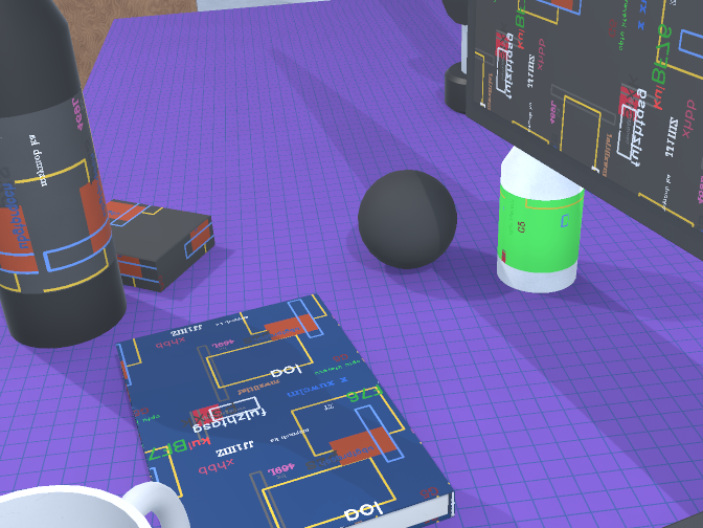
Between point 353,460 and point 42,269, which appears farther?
point 42,269

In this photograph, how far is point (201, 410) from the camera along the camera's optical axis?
44.8 centimetres

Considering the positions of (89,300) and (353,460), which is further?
(89,300)

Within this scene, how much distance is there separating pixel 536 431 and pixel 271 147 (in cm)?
43.2

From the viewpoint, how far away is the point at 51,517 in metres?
0.274

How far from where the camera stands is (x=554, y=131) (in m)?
0.394

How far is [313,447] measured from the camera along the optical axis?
0.420 m

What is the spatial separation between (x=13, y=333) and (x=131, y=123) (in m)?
0.378

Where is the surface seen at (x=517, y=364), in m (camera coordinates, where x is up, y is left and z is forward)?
(-0.057, -0.095, 0.498)

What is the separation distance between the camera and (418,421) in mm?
459

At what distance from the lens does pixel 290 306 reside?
0.530 m

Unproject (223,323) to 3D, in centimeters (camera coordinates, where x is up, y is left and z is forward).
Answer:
(-3.5, 7.7, 51.8)

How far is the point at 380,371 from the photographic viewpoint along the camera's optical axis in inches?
19.59

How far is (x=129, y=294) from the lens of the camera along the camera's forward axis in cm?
58.3

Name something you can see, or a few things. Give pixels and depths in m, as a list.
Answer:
- book (277, 425): 0.435 m
- ball (407, 219): 0.553 m
- bottle (537, 225): 0.537 m
- box (157, 242): 0.592 m

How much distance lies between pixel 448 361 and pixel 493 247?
0.139 m

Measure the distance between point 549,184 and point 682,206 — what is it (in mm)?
195

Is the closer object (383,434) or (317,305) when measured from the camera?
(383,434)
